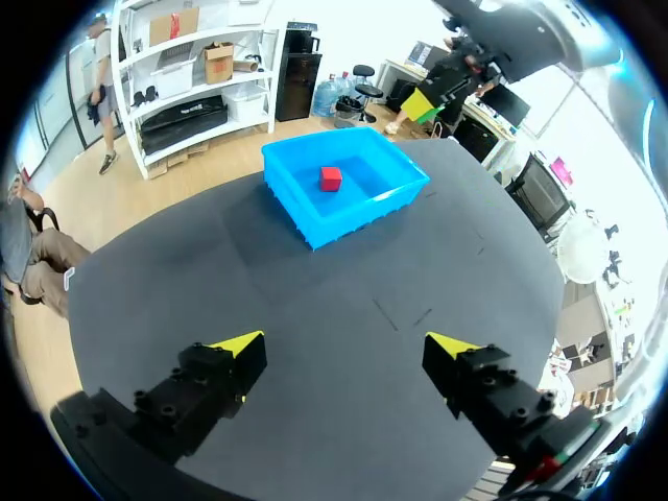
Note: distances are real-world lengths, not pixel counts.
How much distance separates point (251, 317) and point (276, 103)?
196.0 cm

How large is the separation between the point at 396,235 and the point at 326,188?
0.136 m

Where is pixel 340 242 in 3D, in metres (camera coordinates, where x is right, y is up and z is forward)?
(-0.005, 0.018, 0.315)

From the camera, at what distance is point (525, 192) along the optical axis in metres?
1.291

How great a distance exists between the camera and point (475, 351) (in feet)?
0.219

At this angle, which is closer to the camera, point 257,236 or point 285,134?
point 257,236

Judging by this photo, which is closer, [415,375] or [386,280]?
[415,375]

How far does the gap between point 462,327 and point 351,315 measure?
183 millimetres

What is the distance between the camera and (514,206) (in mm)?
569

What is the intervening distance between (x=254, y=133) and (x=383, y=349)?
1.873 metres

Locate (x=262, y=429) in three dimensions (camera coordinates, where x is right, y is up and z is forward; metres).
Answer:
(-0.088, -0.187, 0.169)

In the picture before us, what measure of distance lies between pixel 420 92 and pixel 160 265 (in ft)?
1.197

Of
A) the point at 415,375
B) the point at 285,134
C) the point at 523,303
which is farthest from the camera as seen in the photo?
the point at 285,134

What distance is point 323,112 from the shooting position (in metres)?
1.807

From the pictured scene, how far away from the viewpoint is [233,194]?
1.026 ft

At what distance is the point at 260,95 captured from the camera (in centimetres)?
122.9

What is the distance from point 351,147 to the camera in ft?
1.293

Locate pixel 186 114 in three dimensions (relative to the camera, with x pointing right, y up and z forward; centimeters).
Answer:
(-113.2, 101.3, 102.1)

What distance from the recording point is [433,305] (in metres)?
0.301

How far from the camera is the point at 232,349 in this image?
0.080 meters

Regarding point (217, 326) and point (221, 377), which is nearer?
point (221, 377)

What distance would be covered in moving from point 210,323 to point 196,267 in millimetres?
78

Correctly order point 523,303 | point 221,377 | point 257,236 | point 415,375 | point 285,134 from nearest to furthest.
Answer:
1. point 221,377
2. point 415,375
3. point 257,236
4. point 523,303
5. point 285,134
